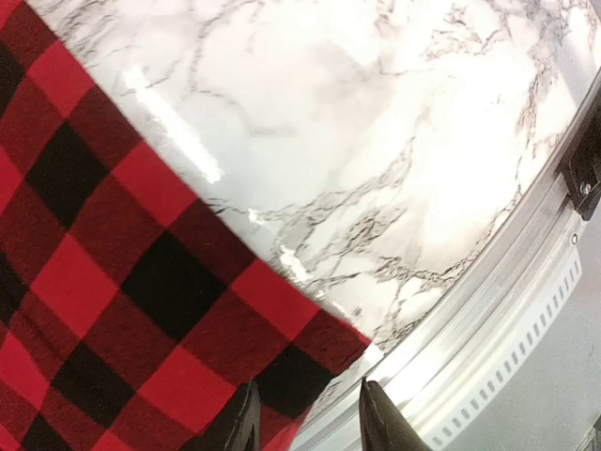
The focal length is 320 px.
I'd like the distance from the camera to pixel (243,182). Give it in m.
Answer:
Estimated at 0.146 metres.
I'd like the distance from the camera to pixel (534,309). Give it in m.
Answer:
Estimated at 0.209 metres.
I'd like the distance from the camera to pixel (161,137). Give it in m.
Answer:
Estimated at 0.135 metres.
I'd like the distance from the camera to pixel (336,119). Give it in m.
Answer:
Estimated at 0.153 metres.
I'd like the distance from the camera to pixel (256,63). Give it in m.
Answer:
Estimated at 0.141 metres.
